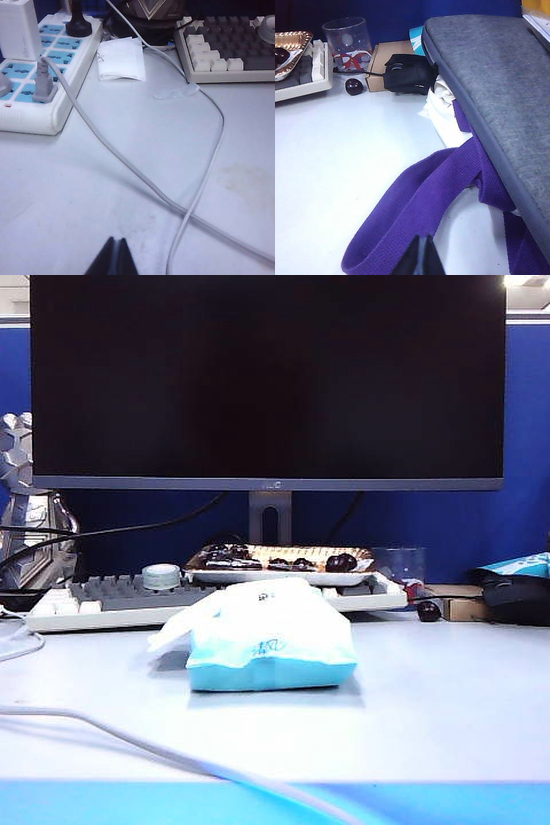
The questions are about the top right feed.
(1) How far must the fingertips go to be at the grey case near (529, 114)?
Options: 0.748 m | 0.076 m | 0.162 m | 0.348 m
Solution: 0.162 m
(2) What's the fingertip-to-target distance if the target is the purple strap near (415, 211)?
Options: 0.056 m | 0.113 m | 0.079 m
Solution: 0.113 m
